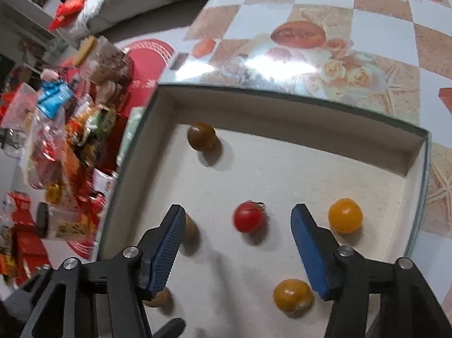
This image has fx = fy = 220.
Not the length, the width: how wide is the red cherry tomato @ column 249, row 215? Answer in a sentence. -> The breadth of the red cherry tomato @ column 249, row 215 is about 2.0 centimetres.
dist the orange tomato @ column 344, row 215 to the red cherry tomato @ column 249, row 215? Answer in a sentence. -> The orange tomato @ column 344, row 215 and the red cherry tomato @ column 249, row 215 are 5.7 centimetres apart.
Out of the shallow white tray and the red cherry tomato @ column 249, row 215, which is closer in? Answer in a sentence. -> When the shallow white tray and the red cherry tomato @ column 249, row 215 are compared by distance to the camera, the closer is the red cherry tomato.
